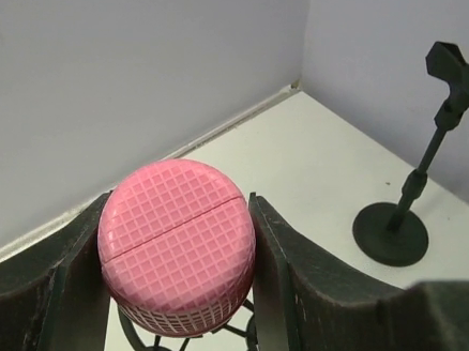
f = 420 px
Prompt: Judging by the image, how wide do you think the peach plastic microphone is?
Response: Probably around 4.1 cm.

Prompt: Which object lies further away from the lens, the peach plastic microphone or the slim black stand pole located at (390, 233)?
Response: The slim black stand pole, I'd say.

